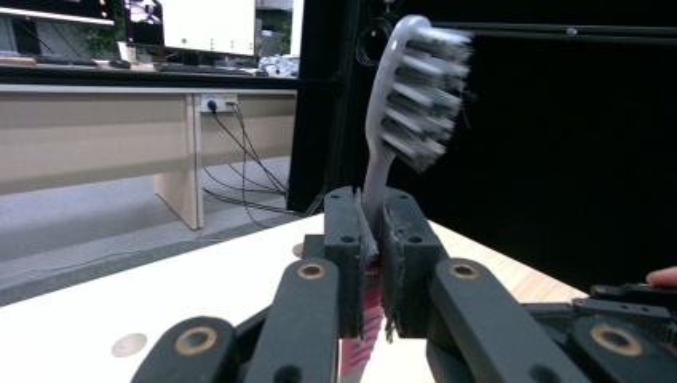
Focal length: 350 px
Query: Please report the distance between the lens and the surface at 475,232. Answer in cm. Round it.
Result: ~120cm.
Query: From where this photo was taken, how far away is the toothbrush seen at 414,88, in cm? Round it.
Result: ~8cm.
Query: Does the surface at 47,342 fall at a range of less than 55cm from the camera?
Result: Yes.
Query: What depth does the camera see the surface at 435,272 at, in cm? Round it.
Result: ~7cm.
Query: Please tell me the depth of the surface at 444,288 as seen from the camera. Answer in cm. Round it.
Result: ~7cm.
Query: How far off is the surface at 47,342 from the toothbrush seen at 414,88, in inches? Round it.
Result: ~15in.
